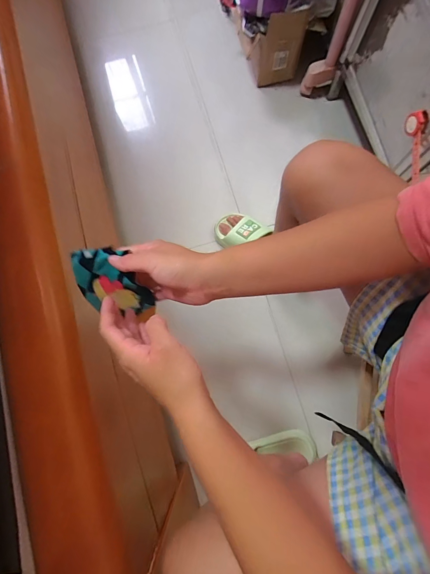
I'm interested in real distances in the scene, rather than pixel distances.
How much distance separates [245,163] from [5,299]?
3.283 ft

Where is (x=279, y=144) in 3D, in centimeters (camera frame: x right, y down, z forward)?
(24.0, -52.8, 111.9)

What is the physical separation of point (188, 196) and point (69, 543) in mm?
1069

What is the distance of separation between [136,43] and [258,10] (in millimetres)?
958

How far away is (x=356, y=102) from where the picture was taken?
32.25 inches

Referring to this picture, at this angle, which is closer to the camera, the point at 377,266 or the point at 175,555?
the point at 377,266

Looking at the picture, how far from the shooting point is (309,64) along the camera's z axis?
930mm

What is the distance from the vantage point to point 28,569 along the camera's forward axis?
31.9 cm

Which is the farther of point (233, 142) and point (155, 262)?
point (233, 142)

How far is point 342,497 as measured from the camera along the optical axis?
0.366m

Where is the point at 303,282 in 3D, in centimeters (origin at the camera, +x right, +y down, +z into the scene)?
(9.3, -0.5, 31.4)

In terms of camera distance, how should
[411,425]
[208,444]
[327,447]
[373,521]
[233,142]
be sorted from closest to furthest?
[208,444], [411,425], [373,521], [327,447], [233,142]

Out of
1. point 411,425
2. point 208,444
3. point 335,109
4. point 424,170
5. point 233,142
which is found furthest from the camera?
point 233,142

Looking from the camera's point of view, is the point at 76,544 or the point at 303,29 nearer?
the point at 76,544

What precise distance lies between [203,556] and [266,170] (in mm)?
1147

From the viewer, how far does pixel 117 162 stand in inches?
40.24

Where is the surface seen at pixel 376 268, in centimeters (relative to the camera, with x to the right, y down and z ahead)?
(16.3, -1.9, 30.3)

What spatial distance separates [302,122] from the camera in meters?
1.054

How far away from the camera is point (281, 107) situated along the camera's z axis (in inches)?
40.87

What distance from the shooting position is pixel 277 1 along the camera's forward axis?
0.783 metres

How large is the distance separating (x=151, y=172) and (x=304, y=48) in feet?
2.003

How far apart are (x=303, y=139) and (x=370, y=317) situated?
87.0 cm

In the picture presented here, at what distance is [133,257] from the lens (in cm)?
31.8
